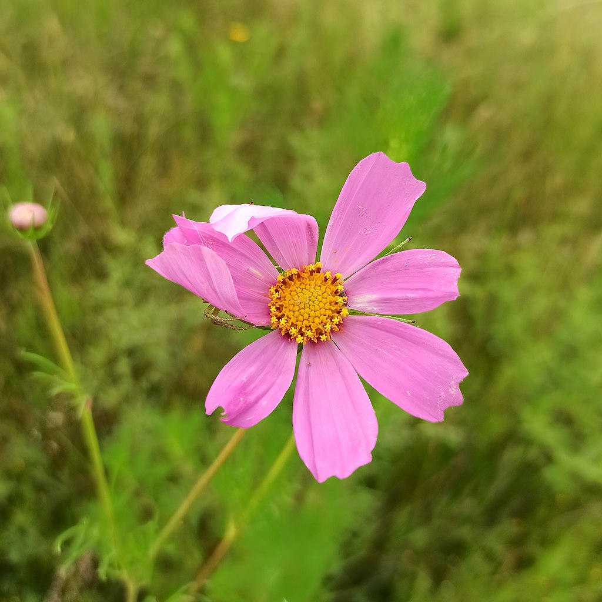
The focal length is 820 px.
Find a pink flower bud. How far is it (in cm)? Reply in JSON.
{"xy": [27, 216], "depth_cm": 17.3}
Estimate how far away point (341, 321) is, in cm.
17.6
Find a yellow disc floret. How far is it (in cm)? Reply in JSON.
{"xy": [307, 303], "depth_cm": 17.2}
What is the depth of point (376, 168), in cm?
16.0
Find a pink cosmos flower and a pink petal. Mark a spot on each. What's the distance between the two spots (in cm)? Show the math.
Pink cosmos flower: at (324, 314), depth ≈ 17.3 cm
Pink petal: at (331, 414), depth ≈ 16.3 cm
Difference in the image plane ≈ 2.0 cm
Depth difference = 17.3 - 16.3 = 1.0 cm
Total distance = √(difference in the image plane² + depth difference²) = √(2.0² + 1.0²) = 2.2 cm
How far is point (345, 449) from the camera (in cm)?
15.8
